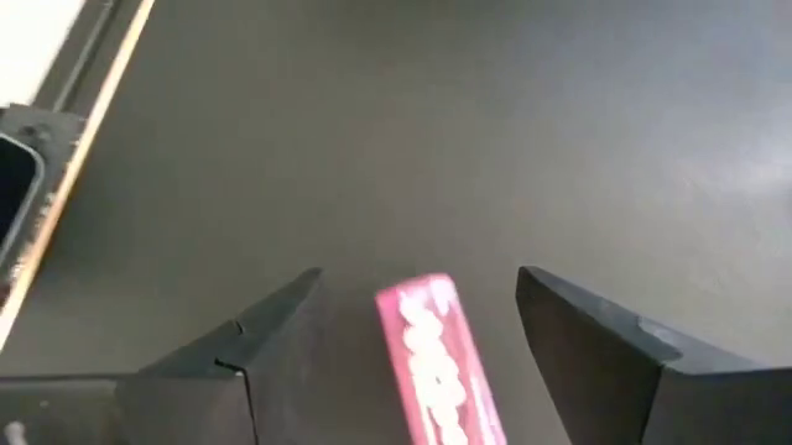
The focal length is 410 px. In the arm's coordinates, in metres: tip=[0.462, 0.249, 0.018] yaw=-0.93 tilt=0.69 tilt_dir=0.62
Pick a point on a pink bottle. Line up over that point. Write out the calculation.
Pink bottle: pixel (436, 362)
Spot straight below the gripper: (430, 291)
Gap right in the image ≈ 0.001 m
Gap up in the image ≈ -0.019 m
Image right, in the arm's axes = (cos(yaw), sin(yaw)) = (cos(-0.93), sin(-0.93)) = (0.598, -0.802)
Image up, in the arm's axes = (-sin(yaw), cos(yaw)) = (0.802, 0.598)
Move = gap right * image right + gap up * image up = 0.001 * (0.598, -0.802) + (-0.019) * (0.802, 0.598) = (-0.015, -0.012) m
New position = tip + move = (0.462, 0.249) + (-0.015, -0.012) = (0.447, 0.237) m
Length of the move = sqrt((-0.015)^2 + (-0.012)^2) = 0.019 m
Lined up before the move (within 0.02 m)? 0.019 < 0.02, so yes
